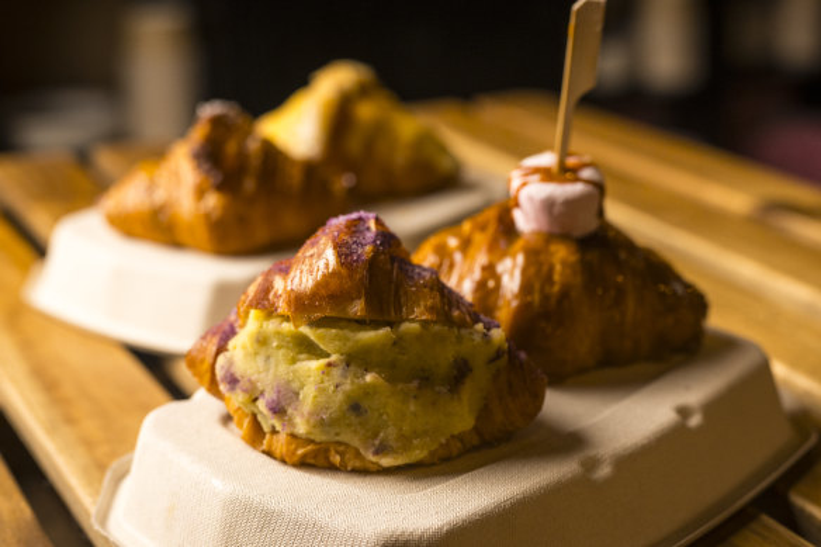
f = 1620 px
Query: which one closer to camera, the molded paper plate at 482,495 or the croissant with skewer at 565,273?
Result: the molded paper plate
Query: Tell me if the croissant at 363,359 would slide into a 2.1 inches opening without touching the sides. (Y/N)
Result: N
Query: I'm curious how wide the marshmallow at 557,197 is.
Result: ~1.2 inches
Query: What's the real length of the molded paper plate at 482,495, longest dimension?
Result: ~8.4 inches
Query: Width across the croissant with skewer at 565,273, please.
Result: ~3.4 inches
Query: So how far is the croissant at 363,359 from the croissant with skewer at 565,273?
Result: ~3.6 inches
Query: Whats the length of the yellow creamy filling at 363,380
Result: ~3.1 inches
